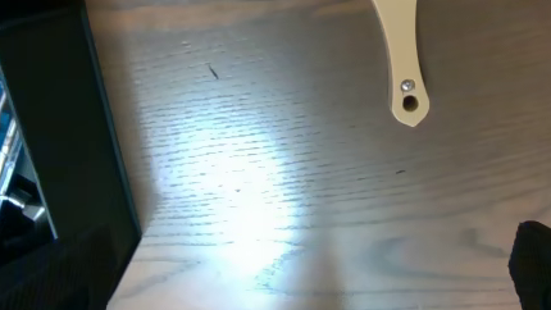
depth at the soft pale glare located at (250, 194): 31cm
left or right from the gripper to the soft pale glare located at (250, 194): left
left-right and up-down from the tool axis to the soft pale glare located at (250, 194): left: 5cm and down: 12cm
